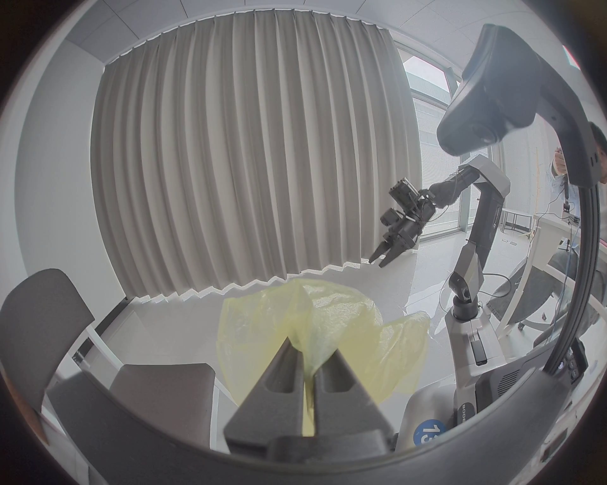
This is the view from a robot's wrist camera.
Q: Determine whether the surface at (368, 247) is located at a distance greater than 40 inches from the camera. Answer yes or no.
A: yes
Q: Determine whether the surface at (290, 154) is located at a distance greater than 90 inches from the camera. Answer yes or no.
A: no
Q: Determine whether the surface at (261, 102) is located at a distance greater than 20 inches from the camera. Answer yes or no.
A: yes
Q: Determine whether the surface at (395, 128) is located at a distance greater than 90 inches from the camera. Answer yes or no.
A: no
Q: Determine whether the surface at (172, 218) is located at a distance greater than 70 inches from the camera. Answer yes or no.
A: no
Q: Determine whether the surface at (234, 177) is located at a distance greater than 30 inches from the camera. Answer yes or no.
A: yes
